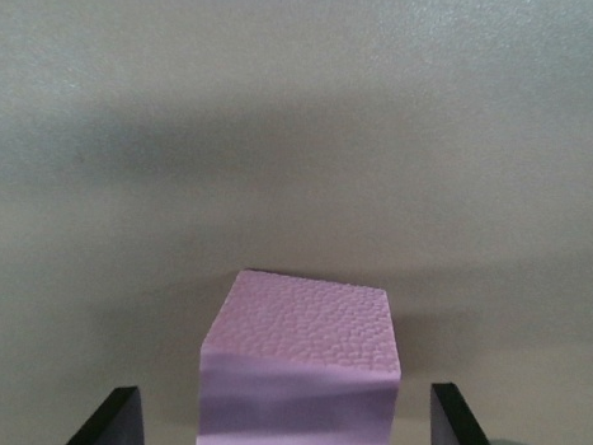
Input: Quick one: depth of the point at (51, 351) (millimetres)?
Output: 218 mm
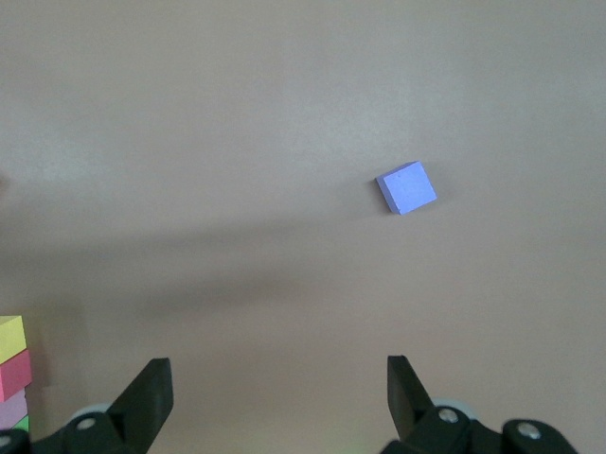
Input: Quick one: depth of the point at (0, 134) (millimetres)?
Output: 578 mm
